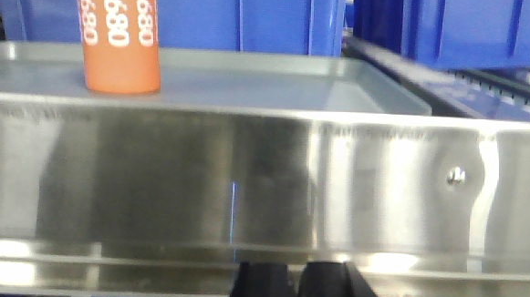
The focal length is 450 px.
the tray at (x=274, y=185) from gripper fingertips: 9.4 centimetres
